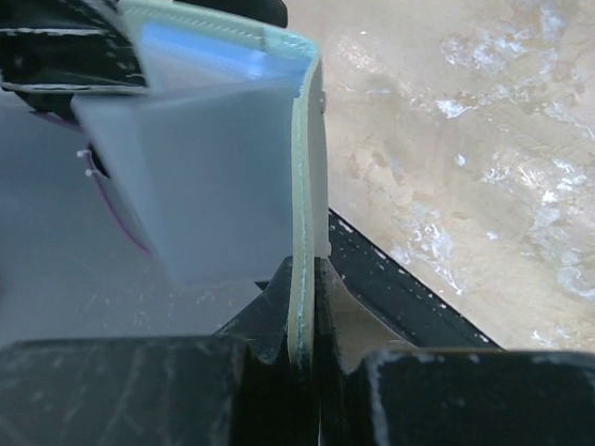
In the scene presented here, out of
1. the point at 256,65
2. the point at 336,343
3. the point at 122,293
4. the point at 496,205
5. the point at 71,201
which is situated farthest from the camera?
the point at 71,201

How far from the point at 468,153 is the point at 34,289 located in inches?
23.23

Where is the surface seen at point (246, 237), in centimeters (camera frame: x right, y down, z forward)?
(-1.9, 0.6, 16.0)

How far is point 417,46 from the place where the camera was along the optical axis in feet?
1.24

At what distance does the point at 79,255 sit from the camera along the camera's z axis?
1.837ft

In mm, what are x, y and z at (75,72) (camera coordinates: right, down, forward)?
(-92, -63, 176)

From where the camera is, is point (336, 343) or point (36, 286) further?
point (36, 286)

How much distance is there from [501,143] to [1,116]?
0.68 metres

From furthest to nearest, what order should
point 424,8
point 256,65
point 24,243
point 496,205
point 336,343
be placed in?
1. point 24,243
2. point 424,8
3. point 496,205
4. point 256,65
5. point 336,343

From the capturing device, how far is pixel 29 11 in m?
0.17

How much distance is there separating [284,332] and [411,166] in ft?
1.06

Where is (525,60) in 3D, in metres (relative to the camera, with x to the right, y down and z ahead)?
(0.191, -0.136, 0.339)

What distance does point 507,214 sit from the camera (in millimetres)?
348

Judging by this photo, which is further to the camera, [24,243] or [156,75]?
[24,243]

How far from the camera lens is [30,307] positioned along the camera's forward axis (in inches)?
23.75

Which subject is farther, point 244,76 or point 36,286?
point 36,286

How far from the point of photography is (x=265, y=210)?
5.98 inches

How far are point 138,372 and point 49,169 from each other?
648 mm

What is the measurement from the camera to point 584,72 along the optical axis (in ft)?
1.05

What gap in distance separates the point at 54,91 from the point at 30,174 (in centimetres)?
50.4

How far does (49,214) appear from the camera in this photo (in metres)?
0.58

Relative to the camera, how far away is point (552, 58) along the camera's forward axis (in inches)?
13.03

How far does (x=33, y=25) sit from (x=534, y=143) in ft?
1.13
